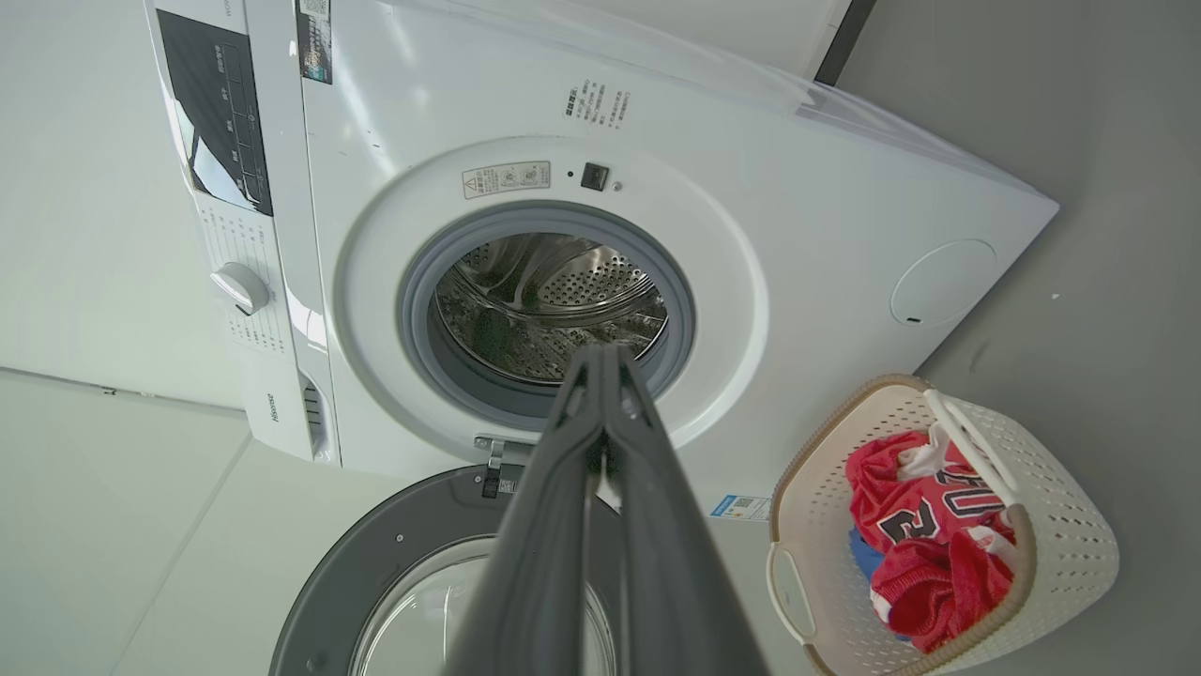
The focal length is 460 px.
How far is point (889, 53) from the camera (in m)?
0.752
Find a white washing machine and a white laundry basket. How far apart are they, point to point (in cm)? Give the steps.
White washing machine: pixel (507, 181), depth ≈ 41.9 cm
White laundry basket: pixel (1065, 574), depth ≈ 32.3 cm
Offset in the image plane ≈ 53.3 cm
Depth offset = 41.9 − 32.3 = 9.6 cm
Distance = √(offset in the image plane² + depth offset²) = √(53.3² + 9.6²) = 54.2 cm
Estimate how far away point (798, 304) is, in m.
0.493
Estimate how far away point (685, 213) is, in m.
0.442
